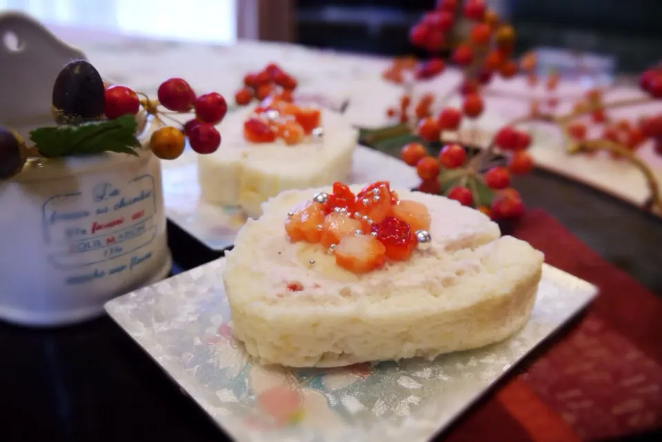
**Need the white sponge cake at (x=378, y=299)'s length. Give it in centimeters. Format: JSON**
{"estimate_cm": 8.9}

**How wide is the diced strawberry topping at (x=360, y=253) from the gripper's point of view, in centimeters? Format: JSON**
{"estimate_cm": 1.5}

**Would a ruler show the red berry cluster at (x=489, y=179) as wider than 2.1 centimetres? Format: JSON**
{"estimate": true}

